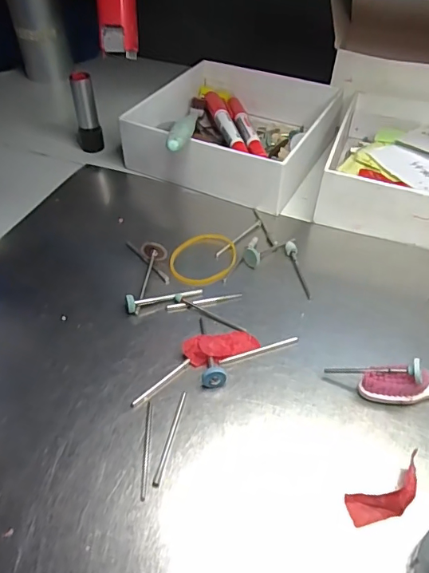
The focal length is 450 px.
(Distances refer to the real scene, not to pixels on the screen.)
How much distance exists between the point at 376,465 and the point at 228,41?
0.445 metres

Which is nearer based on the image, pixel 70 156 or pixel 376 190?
pixel 376 190

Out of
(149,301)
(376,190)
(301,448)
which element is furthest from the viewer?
(376,190)

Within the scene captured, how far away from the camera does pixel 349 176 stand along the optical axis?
0.283 meters

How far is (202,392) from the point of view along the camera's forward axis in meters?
0.218

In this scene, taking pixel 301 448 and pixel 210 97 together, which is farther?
pixel 210 97

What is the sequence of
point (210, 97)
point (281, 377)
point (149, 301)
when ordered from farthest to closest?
1. point (210, 97)
2. point (149, 301)
3. point (281, 377)

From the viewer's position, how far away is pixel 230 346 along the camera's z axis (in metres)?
0.233

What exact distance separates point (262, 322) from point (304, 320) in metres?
0.023

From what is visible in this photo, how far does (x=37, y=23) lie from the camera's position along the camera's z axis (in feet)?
1.448

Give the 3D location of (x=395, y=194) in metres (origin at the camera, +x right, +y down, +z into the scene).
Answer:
(0.112, -0.057, 0.280)

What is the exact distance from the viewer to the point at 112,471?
192 millimetres

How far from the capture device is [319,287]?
26.6 cm

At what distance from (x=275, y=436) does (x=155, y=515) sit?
61 mm

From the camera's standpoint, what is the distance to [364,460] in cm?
19.5

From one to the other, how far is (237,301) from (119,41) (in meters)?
0.146

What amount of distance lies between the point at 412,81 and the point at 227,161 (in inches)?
6.79

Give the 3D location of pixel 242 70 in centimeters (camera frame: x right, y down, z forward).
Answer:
(2.6, -19.6, 41.1)

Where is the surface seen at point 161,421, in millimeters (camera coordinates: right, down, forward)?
(-24, 61, 205)

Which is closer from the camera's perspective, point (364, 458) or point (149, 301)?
point (364, 458)

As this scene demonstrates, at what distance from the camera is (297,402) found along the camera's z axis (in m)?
0.215

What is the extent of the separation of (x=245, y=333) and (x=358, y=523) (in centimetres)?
10.1

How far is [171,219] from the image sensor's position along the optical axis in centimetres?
35.4
